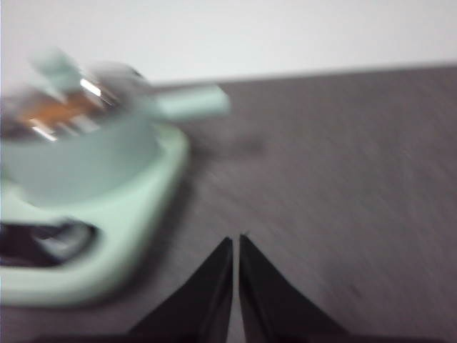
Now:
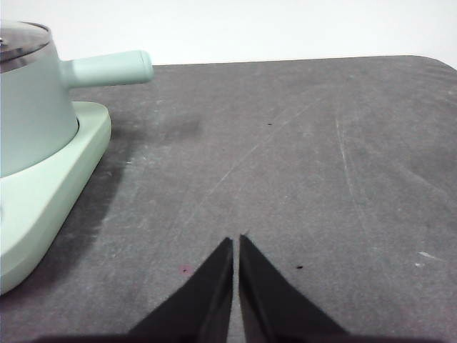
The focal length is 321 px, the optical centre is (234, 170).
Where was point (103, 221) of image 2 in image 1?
[178, 235]
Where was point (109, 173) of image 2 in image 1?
[186, 191]
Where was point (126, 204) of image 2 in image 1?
[197, 220]
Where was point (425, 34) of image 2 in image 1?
out of view
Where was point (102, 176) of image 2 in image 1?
[178, 194]
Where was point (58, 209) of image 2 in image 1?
[143, 225]
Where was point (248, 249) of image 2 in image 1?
on the gripper
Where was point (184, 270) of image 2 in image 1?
hidden
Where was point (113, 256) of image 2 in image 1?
[184, 267]
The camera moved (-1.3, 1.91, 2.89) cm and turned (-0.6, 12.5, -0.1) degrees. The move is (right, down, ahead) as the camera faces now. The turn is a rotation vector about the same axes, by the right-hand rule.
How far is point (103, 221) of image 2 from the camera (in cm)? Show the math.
Match in image 1: (178, 235)
Lens distortion: small
Without the rotation = (178, 235) rotated by (0.6, -12.5, 0.1) degrees = (102, 235)
Shift in y = 235 - 221 = 14 px
Pixels from centre = 235 - 170 = 65 px
Depth = (focal length × move down - pixels from centre × move ahead) / shift = (321 × 1.91 - 65 × 2.89) / 14 = (613.11 - 187.85) / 14 = 425.26 / 14 = 30.4 cm
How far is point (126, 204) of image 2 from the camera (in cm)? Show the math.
Match in image 1: (197, 220)
Lens distortion: small
Without the rotation = (197, 220) rotated by (0.6, -12.5, 0.1) degrees = (123, 219)
Shift in y = 219 - 204 = 15 px
Pixels from centre = 219 - 170 = 49 px
Depth = (focal length × move down - pixels from centre × move ahead) / shift = (321 × 1.91 - 49 × 2.89) / 15 = (613.11 - 141.61) / 15 = 471.5 / 15 = 31.4 cm
